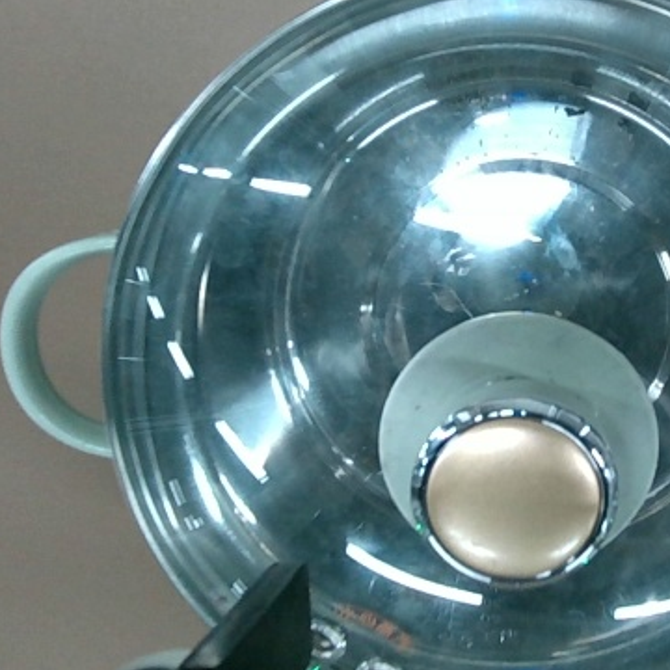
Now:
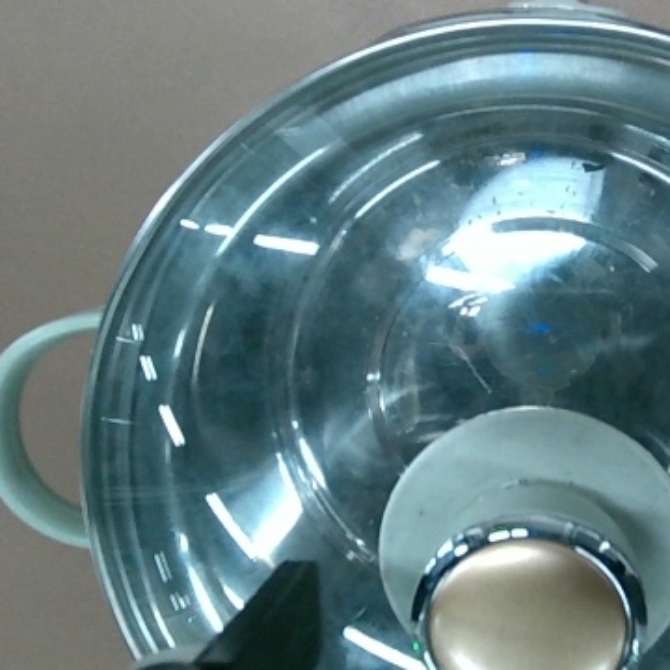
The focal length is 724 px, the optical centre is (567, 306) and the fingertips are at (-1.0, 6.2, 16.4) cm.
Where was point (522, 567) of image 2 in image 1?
[509, 444]
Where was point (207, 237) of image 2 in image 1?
[205, 181]
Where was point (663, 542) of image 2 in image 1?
[633, 434]
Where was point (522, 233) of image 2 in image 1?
[507, 174]
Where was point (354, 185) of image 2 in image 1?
[345, 127]
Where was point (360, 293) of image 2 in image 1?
[352, 230]
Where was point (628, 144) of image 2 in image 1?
[608, 89]
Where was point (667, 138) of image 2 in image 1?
[646, 83]
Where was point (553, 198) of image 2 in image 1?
[537, 140]
